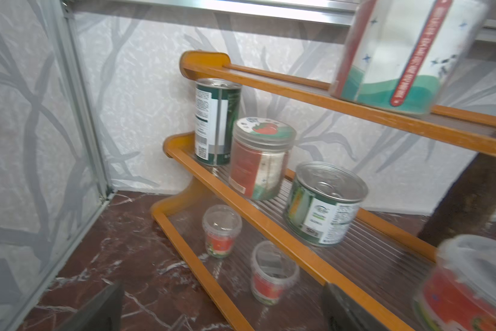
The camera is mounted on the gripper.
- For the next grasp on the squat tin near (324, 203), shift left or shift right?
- right
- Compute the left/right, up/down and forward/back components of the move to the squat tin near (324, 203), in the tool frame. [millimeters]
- right: 105 mm, then down: 23 mm, then forward: 109 mm
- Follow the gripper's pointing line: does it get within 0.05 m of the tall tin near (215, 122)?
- yes
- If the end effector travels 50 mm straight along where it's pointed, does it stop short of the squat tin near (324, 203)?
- yes
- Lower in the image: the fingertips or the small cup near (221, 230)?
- the fingertips
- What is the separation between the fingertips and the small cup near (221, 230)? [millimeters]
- 247 mm
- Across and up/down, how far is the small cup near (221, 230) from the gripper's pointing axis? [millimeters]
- right: 2 mm, then down: 136 mm
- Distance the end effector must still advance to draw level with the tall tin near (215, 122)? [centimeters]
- 25.7 cm
